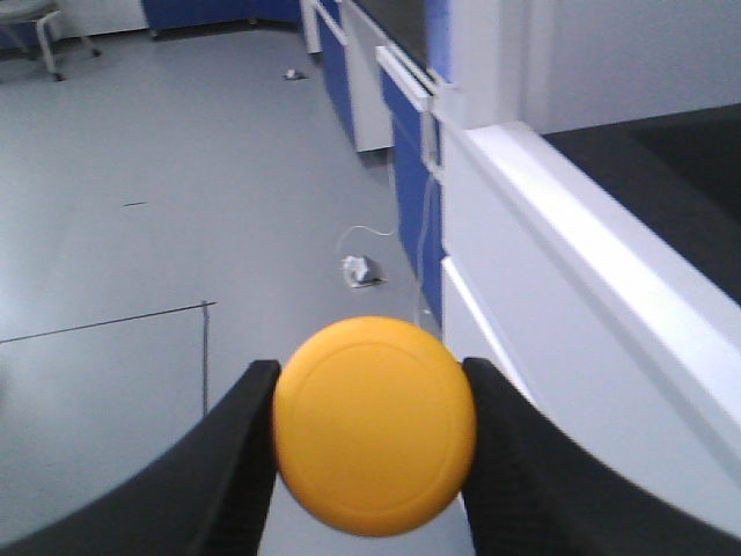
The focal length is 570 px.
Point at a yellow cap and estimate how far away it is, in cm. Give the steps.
Pixel: (374, 416)
Endpoints: (273, 426), (475, 426)
Apparent size = 475 - 273 = 202 px
True size ≈ 3.5 cm
Depth = focal length × true size / apparent size = 570 × 3.5 / 202 = 9.9 cm
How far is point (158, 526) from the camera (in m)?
0.064
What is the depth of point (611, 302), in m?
0.370
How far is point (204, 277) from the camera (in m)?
1.888
